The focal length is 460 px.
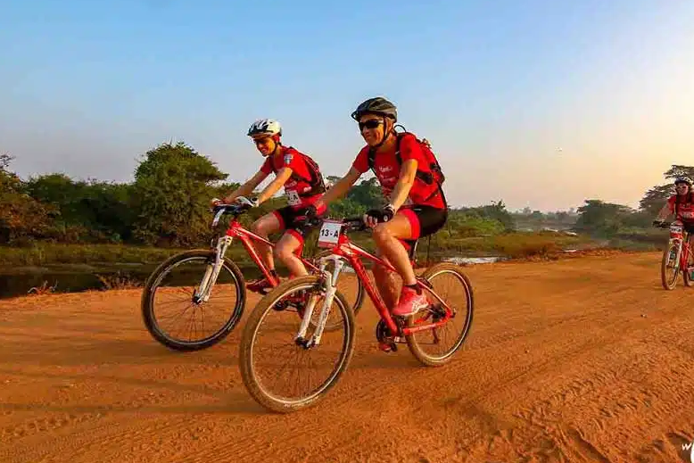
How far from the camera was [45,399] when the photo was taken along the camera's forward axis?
3458 mm

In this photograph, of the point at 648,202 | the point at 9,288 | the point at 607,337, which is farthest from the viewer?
the point at 648,202

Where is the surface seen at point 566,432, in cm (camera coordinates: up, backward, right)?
(-126, -284, 139)

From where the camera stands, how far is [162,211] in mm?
25667

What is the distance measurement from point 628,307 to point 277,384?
19.0 ft

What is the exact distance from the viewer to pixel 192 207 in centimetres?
2630

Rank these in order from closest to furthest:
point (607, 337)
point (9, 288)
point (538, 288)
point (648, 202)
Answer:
point (607, 337) < point (538, 288) < point (9, 288) < point (648, 202)

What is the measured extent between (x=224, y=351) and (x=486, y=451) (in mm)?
2731

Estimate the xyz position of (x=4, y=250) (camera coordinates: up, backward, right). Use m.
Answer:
(-0.78, -20.78, -14.55)

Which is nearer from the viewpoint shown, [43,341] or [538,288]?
[43,341]

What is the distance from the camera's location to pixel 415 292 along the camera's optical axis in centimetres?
386

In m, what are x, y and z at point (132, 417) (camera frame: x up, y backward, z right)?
(-1.21, -3.13, -1.38)

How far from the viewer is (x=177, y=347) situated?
4.46 meters

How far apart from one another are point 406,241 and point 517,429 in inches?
67.4

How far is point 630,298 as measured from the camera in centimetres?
749

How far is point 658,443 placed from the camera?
2749mm

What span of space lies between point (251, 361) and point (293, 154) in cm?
291

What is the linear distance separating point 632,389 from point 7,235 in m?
25.4

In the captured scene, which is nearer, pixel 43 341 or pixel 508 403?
pixel 508 403

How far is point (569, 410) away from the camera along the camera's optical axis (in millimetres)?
3130

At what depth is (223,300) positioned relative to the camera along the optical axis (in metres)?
4.94

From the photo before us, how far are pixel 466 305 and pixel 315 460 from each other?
8.10 feet
